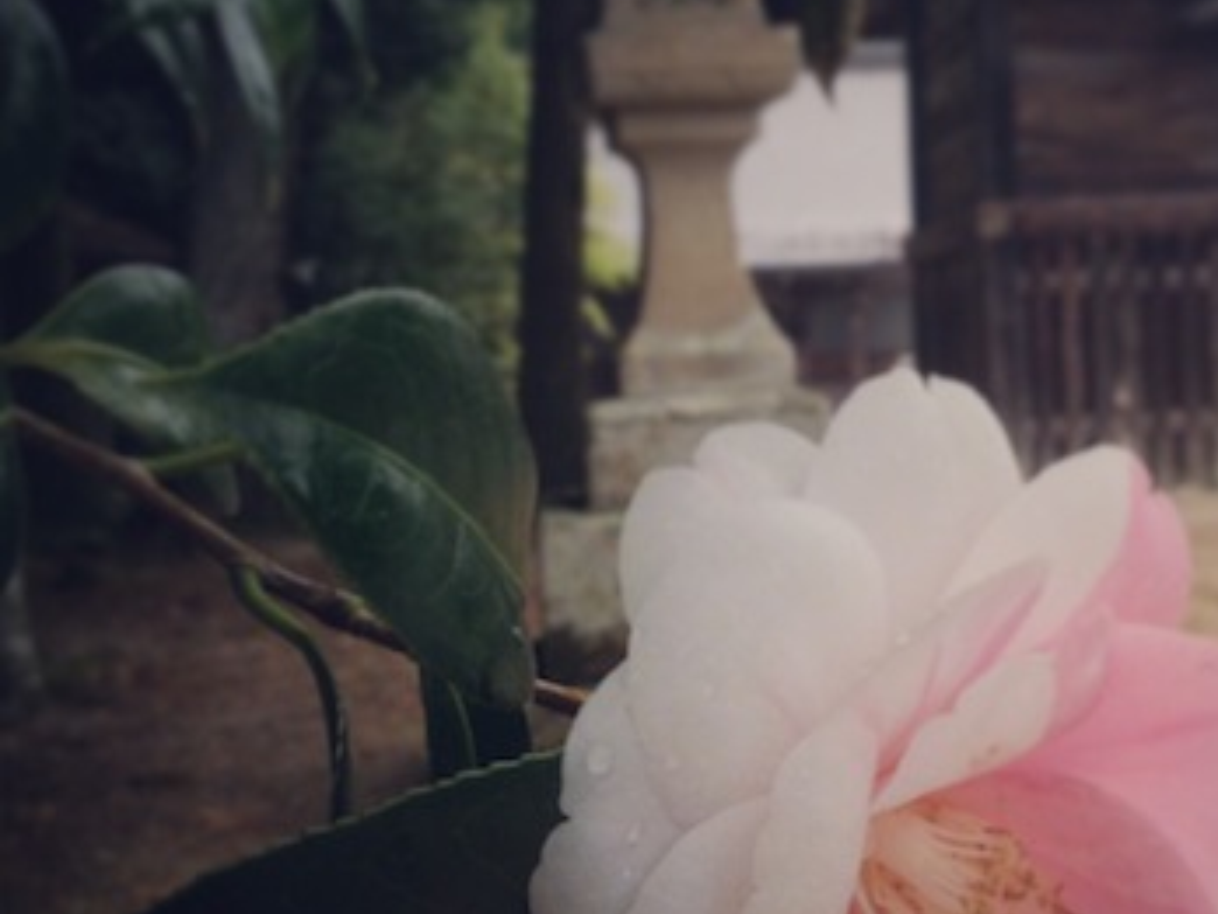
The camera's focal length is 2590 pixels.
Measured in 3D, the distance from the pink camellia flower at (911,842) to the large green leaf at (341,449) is 8.0 cm.
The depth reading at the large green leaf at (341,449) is 30.0 cm.
